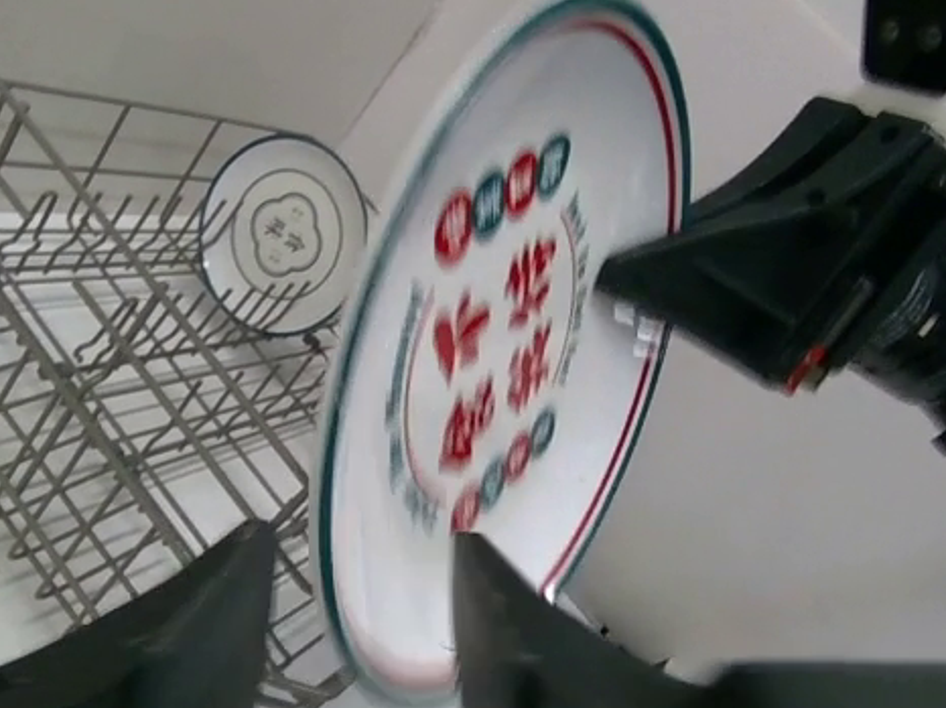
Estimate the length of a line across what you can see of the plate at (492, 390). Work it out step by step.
True size ≈ 18.9 cm
Edge pixels: (373, 686), (631, 0)
Apparent size = √((631 − 373)² + (686 − 0)²) = 733 px
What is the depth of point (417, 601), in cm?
23.8
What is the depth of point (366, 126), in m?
0.973
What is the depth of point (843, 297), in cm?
28.7
